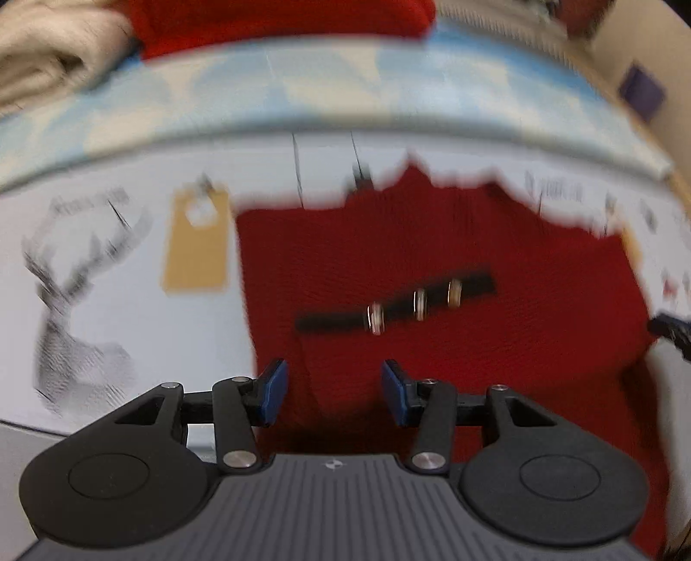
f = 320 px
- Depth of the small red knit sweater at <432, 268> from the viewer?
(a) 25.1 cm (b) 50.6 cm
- a
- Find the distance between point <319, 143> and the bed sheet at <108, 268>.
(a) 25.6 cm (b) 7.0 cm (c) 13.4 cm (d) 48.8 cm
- a
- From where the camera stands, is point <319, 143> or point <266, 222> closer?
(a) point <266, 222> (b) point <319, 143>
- a
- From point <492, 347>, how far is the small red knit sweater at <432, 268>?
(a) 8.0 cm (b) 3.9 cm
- a
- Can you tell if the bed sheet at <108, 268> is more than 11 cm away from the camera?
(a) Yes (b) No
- a
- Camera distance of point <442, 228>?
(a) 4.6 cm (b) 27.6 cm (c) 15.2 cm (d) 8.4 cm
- b
